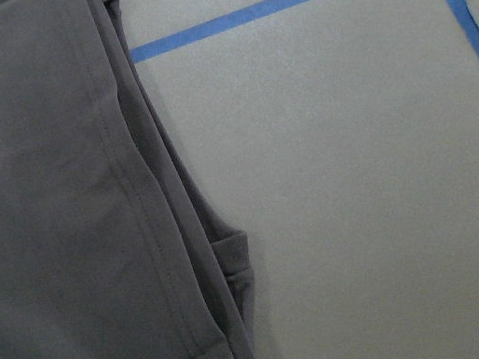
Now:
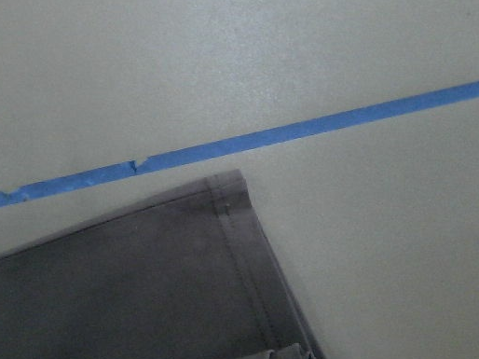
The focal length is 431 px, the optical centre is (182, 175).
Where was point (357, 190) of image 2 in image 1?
[219, 93]
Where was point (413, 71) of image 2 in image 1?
out of view
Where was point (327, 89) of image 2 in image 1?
[192, 0]
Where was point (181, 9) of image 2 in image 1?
out of view
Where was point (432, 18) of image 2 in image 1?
out of view
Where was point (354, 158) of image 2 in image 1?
[217, 62]
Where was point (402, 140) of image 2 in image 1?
[265, 39]
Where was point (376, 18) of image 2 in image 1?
out of view
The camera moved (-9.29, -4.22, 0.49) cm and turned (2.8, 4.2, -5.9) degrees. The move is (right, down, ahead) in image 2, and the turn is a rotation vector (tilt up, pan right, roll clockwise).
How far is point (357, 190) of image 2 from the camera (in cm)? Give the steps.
Match in image 1: (219, 93)
Lens distortion: small
With the camera's turn undone = (219, 93) rotated by (-2.8, -4.2, 5.9) degrees = (194, 117)
Disparity in x = 194 - 357 = -163 px
Pixels from centre = 194 - 182 = 12 px
Depth = (focal length * move right - pixels from centre * move ahead) / disparity = (431 * (-9.29) - 12 * 0.49) / (-163) = (-4003.99 - 5.88) / (-163) = -4009.87 / (-163) = 24.6 cm
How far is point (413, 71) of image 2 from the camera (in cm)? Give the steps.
Match in image 1: out of view, so can't triangulate
Depth: about 26.9 cm
